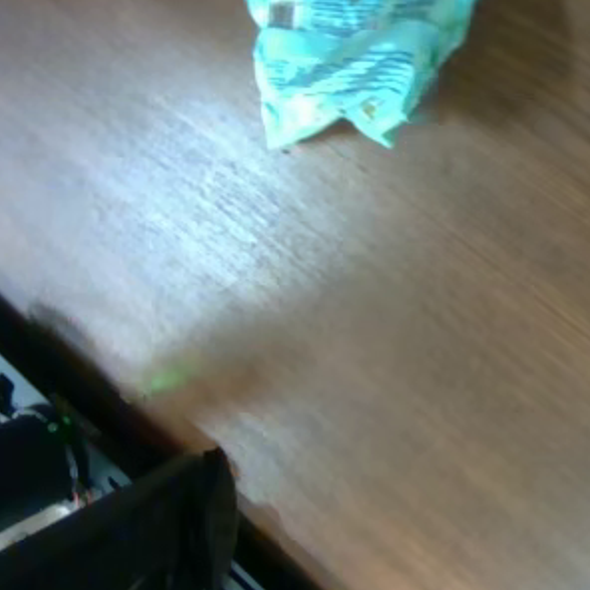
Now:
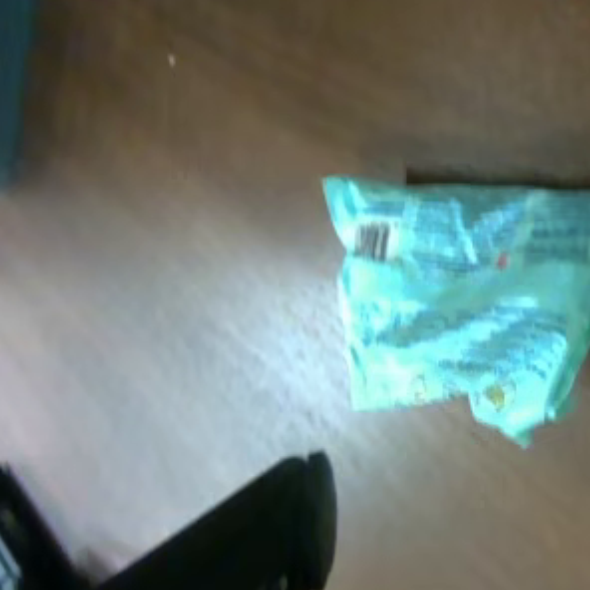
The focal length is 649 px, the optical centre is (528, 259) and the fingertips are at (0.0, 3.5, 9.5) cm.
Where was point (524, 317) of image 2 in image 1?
[387, 55]
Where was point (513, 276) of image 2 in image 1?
[381, 32]
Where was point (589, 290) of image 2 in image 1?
[428, 38]
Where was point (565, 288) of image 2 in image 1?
[412, 35]
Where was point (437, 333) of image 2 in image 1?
[330, 74]
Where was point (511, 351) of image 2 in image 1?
[378, 77]
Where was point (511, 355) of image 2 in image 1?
[378, 79]
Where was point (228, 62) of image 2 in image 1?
out of view
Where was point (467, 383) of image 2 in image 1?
[350, 100]
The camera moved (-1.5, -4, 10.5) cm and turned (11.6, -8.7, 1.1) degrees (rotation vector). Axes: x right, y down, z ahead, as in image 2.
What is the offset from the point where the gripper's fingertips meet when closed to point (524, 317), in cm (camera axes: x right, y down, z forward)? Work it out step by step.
In image 1: (387, 55)
Lens distortion: small
Without the rotation = (387, 55) rotated by (-11.6, 8.7, -1.1) degrees = (489, 197)
Parallax in y = 197 - 317 = -120 px
Pixels from centre = 197 - 259 = -62 px
Depth = (focal length * move down - pixels from centre * move ahead) / parallax = (649 * (-4) - (-62) * 10.5) / (-120) = (-2596 - (-651)) / (-120) = -1945 / (-120) = 16.2 cm
Right of the camera = (x - centre x) * depth / focal length = (524 - 528) * 16.2 / 649 = -0.1 cm
Down from the camera = (y - centre y) * depth / focal length = (317 - 259) * 16.2 / 649 = 1.4 cm
From the fingertips = (right, down, depth) - fingertips = (-0.1, 1.4, 16.2) - (0.0, 3.5, 9.5) = (-0.1, -2.1, 6.7) cm
Between the fingers? no
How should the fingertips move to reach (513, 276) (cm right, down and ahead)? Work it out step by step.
In image 1: (381, 32)
Lens distortion: small
Without the rotation = (381, 32) rotated by (-11.6, 8.7, -1.1) degrees = (484, 177)
Parallax in y = 177 - 276 = -99 px
Pixels from centre = 177 - 259 = -82 px
Depth = (focal length * move down - pixels from centre * move ahead) / parallax = (649 * (-4) - (-82) * 10.5) / (-99) = (-2596 - (-861)) / (-99) = -1735 / (-99) = 17.5 cm
Right of the camera = (x - centre x) * depth / focal length = (513 - 528) * 17.5 / 649 = -0.4 cm
Down from the camera = (y - centre y) * depth / focal length = (276 - 259) * 17.5 / 649 = 0.5 cm
From the fingertips = (right, down, depth) - fingertips = (-0.4, 0.5, 17.5) - (0.0, 3.5, 9.5) = (-0.4, -3.0, 8.0) cm
Between the fingers? no
